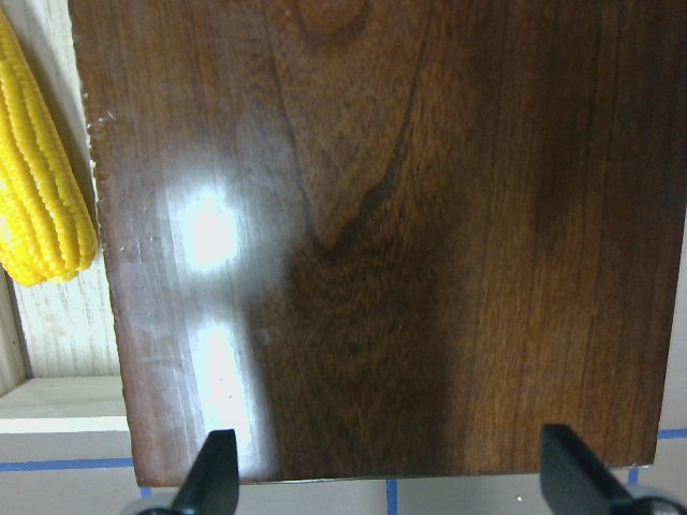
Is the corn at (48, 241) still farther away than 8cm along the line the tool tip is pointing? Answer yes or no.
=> yes
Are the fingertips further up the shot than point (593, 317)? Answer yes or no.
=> no
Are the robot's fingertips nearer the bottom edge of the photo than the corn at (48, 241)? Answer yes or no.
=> yes
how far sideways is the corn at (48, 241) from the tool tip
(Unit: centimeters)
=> left by 18.8cm
